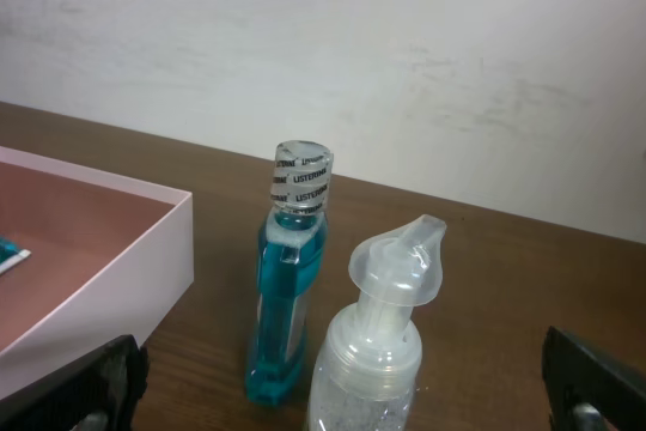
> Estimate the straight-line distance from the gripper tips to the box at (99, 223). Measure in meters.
0.33 m, roughly.
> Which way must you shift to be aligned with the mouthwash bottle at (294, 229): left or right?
From what I can see, left.
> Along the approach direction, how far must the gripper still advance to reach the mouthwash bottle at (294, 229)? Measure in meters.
Roughly 0.12 m ahead of the tips.
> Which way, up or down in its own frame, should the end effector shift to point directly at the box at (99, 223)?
It's down in the gripper's frame.
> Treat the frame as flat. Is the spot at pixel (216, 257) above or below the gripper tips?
In the frame, the spot at pixel (216, 257) is above the gripper tips.
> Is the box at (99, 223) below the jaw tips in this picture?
No.
